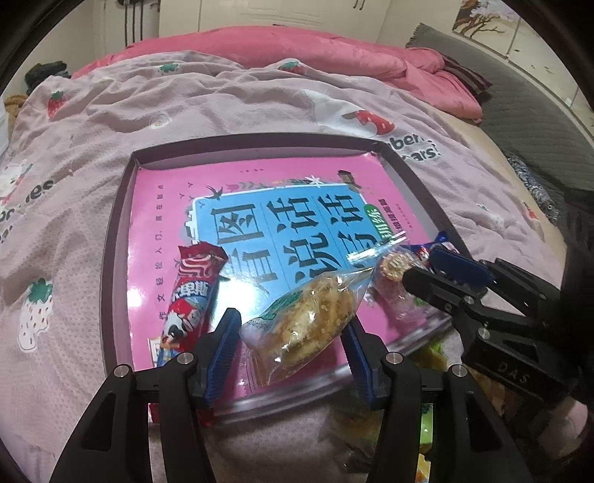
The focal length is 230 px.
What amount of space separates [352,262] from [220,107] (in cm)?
26.9

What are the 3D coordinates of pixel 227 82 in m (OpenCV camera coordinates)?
(-0.116, -0.306, 0.312)

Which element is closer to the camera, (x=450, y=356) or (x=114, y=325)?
(x=114, y=325)

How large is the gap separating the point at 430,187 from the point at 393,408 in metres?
0.302

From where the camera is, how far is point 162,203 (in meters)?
0.173

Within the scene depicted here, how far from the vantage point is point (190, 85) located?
277 millimetres

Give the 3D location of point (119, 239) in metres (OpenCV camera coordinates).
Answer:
(-0.127, -0.011, 0.134)

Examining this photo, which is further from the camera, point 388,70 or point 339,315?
point 388,70

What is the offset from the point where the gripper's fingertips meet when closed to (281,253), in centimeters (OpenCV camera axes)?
(-0.8, -3.6, 4.2)

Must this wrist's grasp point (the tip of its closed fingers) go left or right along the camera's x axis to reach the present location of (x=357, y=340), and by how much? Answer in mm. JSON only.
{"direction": "right", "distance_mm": 27}

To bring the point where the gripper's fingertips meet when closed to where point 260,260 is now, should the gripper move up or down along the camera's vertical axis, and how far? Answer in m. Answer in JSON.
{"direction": "up", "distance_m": 0.031}

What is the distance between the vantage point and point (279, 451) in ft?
0.330

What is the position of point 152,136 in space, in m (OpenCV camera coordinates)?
(-0.176, -0.148, 0.221)

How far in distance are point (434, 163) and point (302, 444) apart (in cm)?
39.0

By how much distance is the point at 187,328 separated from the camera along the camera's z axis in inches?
4.04

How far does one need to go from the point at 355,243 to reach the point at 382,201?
0.076 meters

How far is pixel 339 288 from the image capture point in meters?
0.093

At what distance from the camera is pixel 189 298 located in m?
0.113

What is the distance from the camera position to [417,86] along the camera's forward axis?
25.45 inches

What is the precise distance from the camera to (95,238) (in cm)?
13.8

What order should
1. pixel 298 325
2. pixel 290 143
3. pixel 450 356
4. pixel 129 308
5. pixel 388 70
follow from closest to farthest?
pixel 298 325, pixel 129 308, pixel 450 356, pixel 290 143, pixel 388 70

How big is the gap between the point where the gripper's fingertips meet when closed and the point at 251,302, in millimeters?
32

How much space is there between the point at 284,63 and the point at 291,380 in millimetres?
535

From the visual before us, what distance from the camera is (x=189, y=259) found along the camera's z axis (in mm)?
133

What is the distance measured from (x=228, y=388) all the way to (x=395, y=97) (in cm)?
62.8

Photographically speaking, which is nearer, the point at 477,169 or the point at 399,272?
the point at 399,272

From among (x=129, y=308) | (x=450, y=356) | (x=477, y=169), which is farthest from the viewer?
(x=477, y=169)
